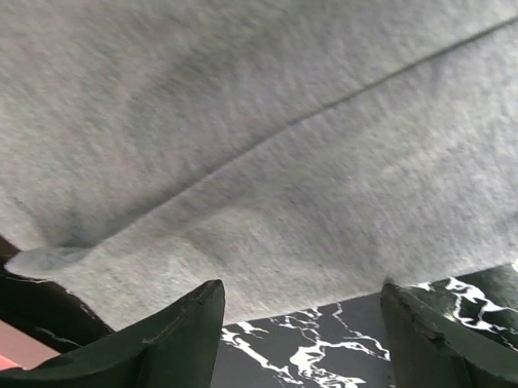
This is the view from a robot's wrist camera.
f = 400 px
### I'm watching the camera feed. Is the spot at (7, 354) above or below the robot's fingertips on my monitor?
Below

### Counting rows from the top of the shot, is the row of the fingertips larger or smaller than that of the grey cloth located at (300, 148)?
Larger

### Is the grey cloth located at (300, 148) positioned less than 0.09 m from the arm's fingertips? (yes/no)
Yes

